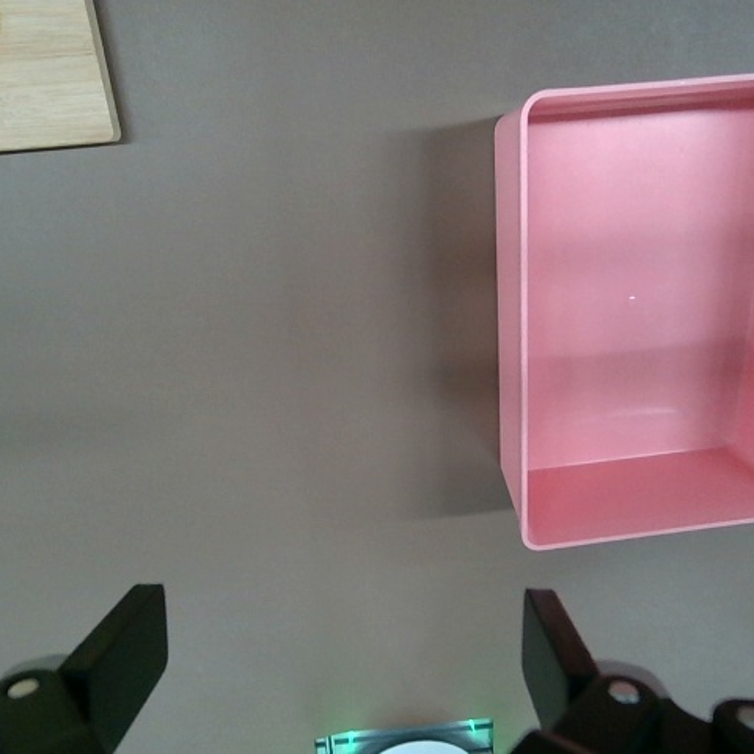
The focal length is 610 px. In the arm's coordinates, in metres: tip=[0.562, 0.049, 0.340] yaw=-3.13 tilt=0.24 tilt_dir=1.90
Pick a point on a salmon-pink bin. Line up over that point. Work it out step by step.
Salmon-pink bin: pixel (688, 223)
Where the gripper would land: (339, 311)
Error right in the image ≈ 0.281 m
Error up in the image ≈ 0.065 m
Image right, in the arm's axes = (cos(yaw), sin(yaw)) = (cos(-3.13), sin(-3.13)) = (-1.000, -0.012)
Image up, in the arm's axes = (-sin(yaw), cos(yaw)) = (0.012, -1.000)
Move = error right × image right + error up × image up = 0.281 × (-1.000, -0.012) + 0.065 × (0.012, -1.000) = (-0.280, -0.068) m
Goal = tip + move = (0.562, 0.049) + (-0.280, -0.068) = (0.282, -0.019) m
Distance to move = √((-0.280)² + (-0.068)²) = 0.288 m
Lined up before moving (within 0.02 m)? 0.288 ≥ 0.02, so no
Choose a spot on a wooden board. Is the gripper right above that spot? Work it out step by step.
Wooden board: pixel (35, 93)
Where the gripper would land: (339, 311)
Error right in the image ≈ -0.195 m
Error up in the image ≈ 0.158 m
Image right, in the arm's axes = (cos(yaw), sin(yaw)) = (cos(-3.13), sin(-3.13)) = (-1.000, -0.012)
Image up, in the arm's axes = (-sin(yaw), cos(yaw)) = (0.012, -1.000)
Move = error right × image right + error up × image up = -0.195 × (-1.000, -0.012) + 0.158 × (0.012, -1.000) = (0.197, -0.156) m
Goal = tip + move = (0.562, 0.049) + (0.197, -0.156) = (0.759, -0.107) m
Distance to move = √(0.197² + (-0.156)²) = 0.251 m
Lined up (within 0.02 m)? 0.251 ≥ 0.02, so no
